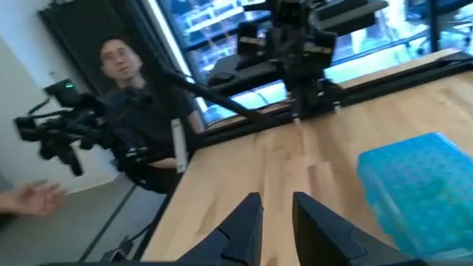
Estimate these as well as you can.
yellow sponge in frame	No.
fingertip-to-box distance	0.289 m.
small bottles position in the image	Not in frame.
